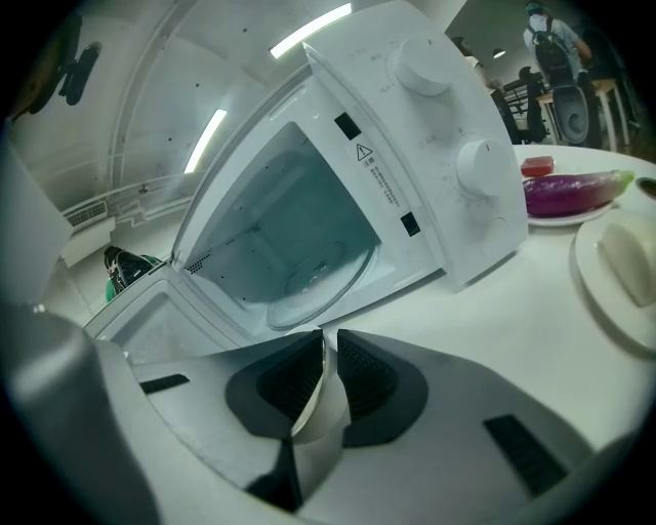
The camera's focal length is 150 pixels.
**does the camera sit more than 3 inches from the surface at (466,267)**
yep

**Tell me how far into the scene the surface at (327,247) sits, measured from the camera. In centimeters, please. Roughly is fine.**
That's 38 centimeters.

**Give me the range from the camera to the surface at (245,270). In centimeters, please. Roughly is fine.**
I'd estimate 34 centimeters.

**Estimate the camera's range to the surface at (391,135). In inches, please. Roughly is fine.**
Its depth is about 3 inches.

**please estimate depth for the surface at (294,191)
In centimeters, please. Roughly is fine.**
37 centimeters or so.

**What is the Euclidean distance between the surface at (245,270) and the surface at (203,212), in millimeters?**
It's about 217 millimeters.

